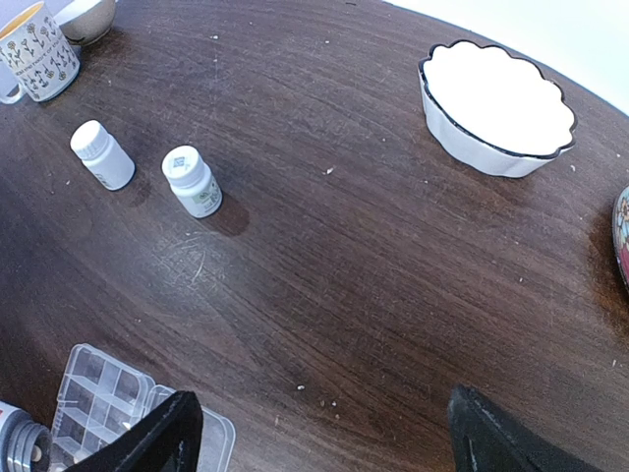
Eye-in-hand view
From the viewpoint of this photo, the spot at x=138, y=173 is 0.26 meters away.
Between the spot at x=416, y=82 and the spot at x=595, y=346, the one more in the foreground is the spot at x=595, y=346.
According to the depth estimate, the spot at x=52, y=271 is 0.22 meters from the camera.
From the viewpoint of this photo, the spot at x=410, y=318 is 0.20 meters away.
